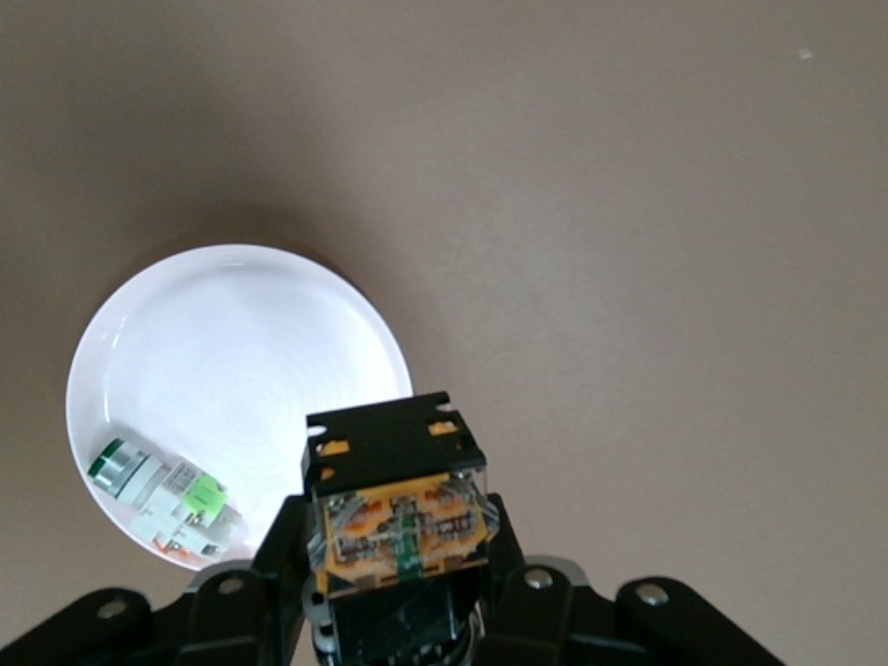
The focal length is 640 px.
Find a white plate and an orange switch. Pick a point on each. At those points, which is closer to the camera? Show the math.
White plate: at (236, 351), depth: about 34.9 cm
Orange switch: at (399, 514), depth: about 12.4 cm
Compare the depths: 12.4 < 34.9
Closer to the camera: orange switch
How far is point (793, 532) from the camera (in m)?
0.383
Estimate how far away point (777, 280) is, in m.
0.363
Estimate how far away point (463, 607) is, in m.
0.132
